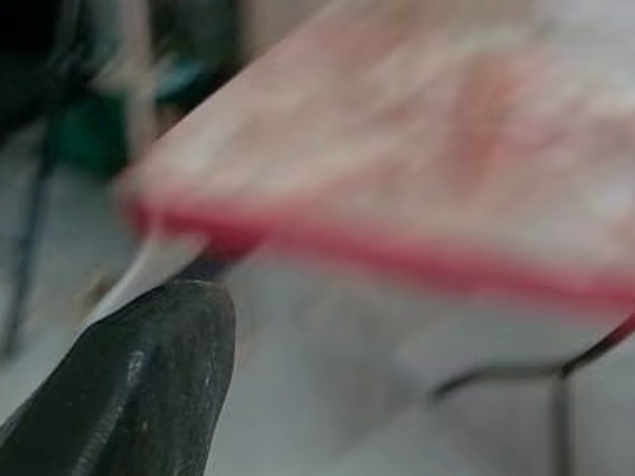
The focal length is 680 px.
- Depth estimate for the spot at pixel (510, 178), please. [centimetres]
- 34.1 centimetres
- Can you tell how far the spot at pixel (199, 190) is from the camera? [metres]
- 0.319 metres
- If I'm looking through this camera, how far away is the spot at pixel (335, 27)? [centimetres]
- 56.7 centimetres
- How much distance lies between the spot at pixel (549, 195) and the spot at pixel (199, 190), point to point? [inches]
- 6.6 inches
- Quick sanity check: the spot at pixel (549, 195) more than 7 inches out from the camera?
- yes
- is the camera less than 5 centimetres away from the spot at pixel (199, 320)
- no
